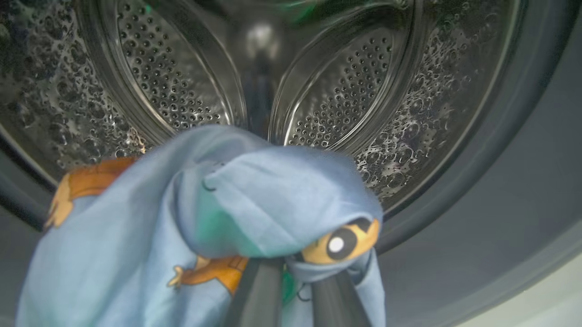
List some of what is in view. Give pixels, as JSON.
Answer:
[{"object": "clothes", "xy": [273, 200]}]

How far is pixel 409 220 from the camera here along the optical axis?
195 millimetres
